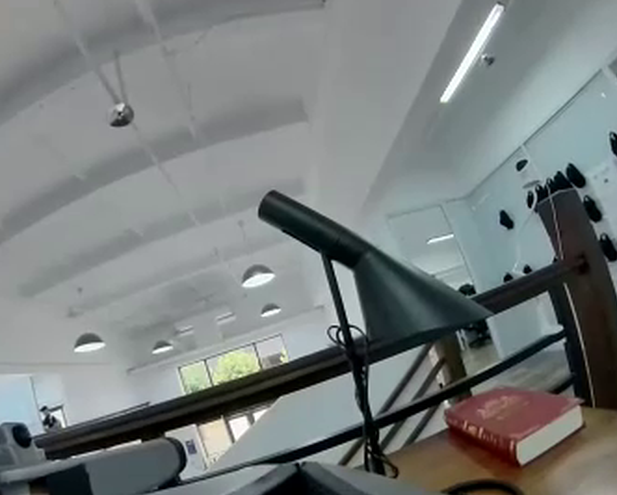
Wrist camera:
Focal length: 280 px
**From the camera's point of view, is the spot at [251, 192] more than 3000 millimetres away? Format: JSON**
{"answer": true}

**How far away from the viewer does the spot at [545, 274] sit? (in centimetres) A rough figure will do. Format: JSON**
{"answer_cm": 89}

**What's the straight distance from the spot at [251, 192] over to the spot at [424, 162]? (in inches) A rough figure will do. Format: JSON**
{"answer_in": 114}

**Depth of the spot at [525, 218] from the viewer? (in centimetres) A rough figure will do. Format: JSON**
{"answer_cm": 319}

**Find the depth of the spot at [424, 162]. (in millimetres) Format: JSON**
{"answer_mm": 4256}

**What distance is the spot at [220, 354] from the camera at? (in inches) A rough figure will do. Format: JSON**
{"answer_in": 244}

